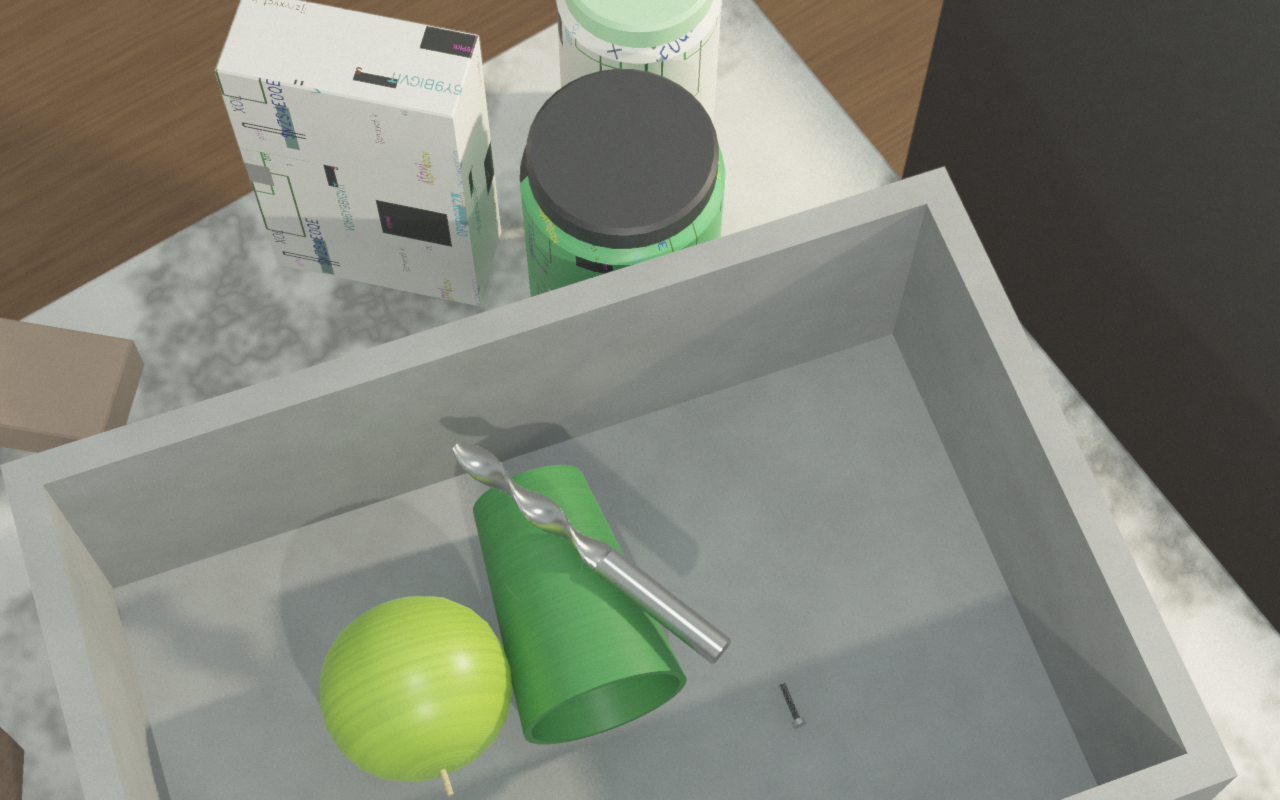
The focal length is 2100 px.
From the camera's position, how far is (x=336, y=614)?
0.877m

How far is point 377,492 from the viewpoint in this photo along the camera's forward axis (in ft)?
2.913

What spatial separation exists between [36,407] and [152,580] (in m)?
0.089

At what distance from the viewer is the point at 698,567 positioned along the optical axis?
2.906 feet

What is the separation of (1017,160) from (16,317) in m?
1.006

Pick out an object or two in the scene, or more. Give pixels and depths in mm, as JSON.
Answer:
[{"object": "jar", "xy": [617, 177], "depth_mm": 809}, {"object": "bolt", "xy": [792, 707], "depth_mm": 857}]

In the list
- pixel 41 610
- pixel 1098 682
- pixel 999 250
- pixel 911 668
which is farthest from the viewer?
pixel 999 250

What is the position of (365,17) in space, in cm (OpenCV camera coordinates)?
(-10.6, -14.8, 81.2)

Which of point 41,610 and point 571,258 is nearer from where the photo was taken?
point 41,610

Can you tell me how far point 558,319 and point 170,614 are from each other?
21.7 centimetres

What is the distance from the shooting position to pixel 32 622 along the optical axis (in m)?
0.878

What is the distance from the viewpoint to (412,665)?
78.6 cm

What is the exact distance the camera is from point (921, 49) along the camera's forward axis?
2025 millimetres

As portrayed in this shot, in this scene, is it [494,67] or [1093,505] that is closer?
[1093,505]

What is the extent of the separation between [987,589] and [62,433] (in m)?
0.395

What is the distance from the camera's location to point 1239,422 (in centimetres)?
122.5

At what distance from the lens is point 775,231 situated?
32.25 inches

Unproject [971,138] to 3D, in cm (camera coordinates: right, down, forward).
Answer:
(21.1, -16.6, 133.2)
